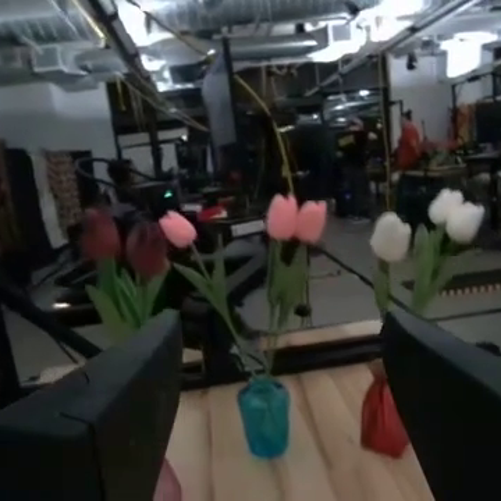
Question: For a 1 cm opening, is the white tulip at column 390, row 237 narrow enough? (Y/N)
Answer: N

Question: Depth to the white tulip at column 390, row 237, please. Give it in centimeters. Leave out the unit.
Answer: 42.9

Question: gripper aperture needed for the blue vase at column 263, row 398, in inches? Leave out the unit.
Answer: 2.3

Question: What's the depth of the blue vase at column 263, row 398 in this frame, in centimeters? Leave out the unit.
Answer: 56.1

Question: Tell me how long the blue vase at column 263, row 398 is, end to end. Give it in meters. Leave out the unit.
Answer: 0.100

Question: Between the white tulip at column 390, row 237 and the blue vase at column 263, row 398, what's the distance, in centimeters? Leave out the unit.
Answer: 26.3

